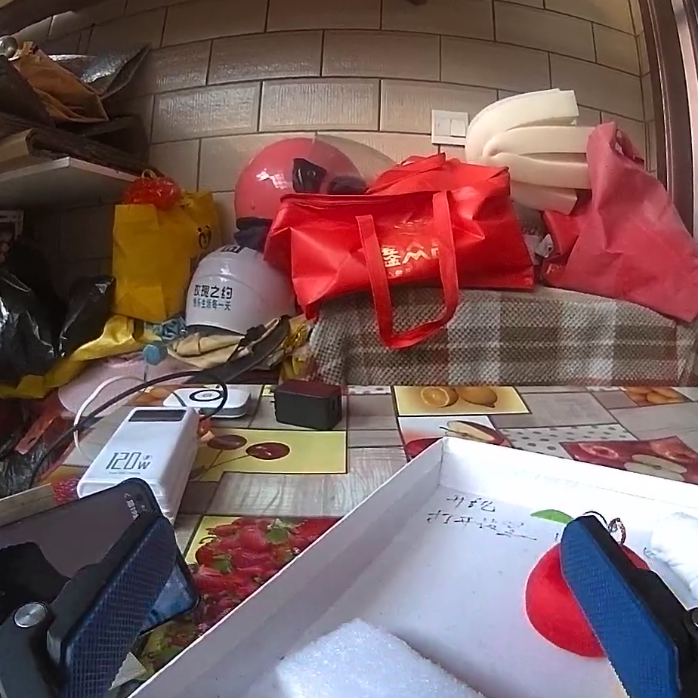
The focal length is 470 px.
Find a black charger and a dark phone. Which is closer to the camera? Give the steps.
Black charger: at (307, 403), depth ≈ 47.9 cm
Dark phone: at (26, 557), depth ≈ 15.9 cm
Compare the depths: 15.9 < 47.9
Closer: dark phone
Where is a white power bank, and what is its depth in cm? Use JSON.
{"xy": [143, 458], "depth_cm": 30.6}
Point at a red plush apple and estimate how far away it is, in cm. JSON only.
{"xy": [551, 606], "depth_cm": 18.5}
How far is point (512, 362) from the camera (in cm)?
71.5
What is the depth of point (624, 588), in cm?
7.7
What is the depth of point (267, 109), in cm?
90.9
